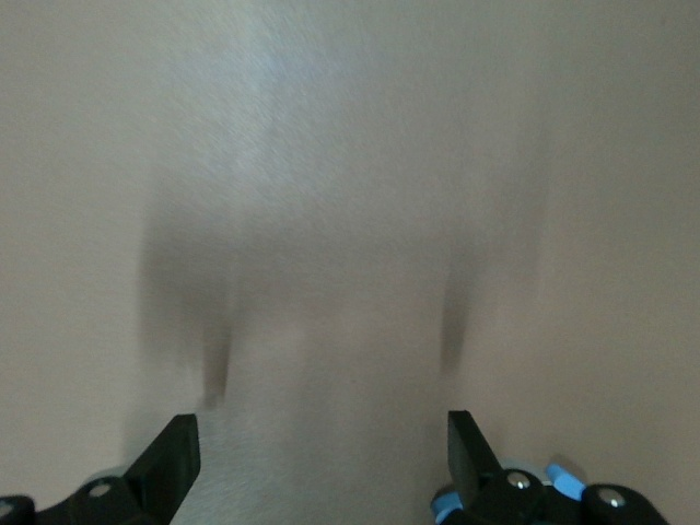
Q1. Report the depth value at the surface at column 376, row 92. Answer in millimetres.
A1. 167 mm

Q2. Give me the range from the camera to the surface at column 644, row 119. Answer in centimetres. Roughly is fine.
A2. 18 cm

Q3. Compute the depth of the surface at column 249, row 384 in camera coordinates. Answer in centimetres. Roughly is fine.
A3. 17 cm

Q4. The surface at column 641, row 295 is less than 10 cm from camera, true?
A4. no

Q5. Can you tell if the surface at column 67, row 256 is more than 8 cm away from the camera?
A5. yes

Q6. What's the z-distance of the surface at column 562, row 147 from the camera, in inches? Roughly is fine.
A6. 7 in

